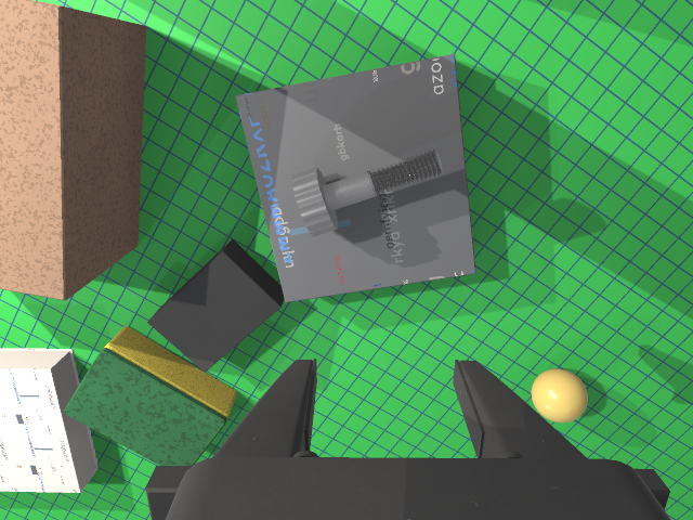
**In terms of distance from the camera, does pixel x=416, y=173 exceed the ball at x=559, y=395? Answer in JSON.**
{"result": false}

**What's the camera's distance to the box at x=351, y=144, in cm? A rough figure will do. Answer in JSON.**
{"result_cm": 30}

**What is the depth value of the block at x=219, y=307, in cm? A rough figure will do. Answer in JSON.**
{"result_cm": 35}

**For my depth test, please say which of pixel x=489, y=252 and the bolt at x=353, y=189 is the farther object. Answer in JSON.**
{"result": "pixel x=489, y=252"}

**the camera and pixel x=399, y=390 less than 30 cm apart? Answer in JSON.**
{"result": false}

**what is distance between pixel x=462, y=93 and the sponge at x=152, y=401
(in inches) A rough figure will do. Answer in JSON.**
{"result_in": 12}

